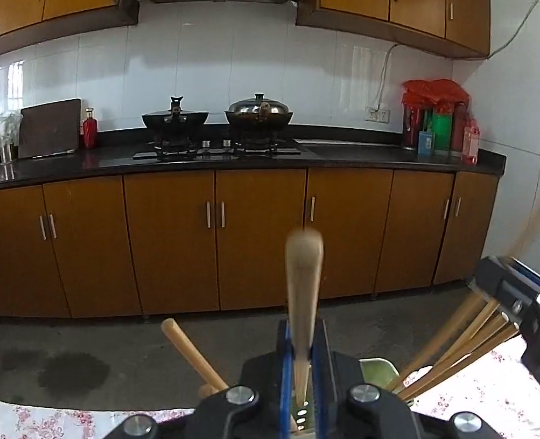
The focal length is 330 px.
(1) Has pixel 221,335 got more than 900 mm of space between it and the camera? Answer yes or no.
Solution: Yes
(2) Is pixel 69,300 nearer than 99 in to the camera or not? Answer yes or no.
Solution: Yes
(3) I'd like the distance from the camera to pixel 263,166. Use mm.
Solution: Pixel 263,166 sits about 1322 mm away.
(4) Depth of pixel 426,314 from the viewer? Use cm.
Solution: 157.6 cm, roughly.
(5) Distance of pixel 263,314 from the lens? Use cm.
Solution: Roughly 159.2 cm.
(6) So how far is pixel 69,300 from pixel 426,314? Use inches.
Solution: ~71.7 in
